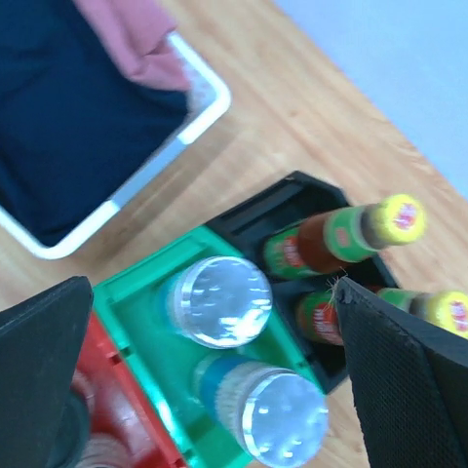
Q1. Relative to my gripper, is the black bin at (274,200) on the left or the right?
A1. Confirmed: right.

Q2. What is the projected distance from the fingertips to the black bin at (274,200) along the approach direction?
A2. Approx. 0.212 m.

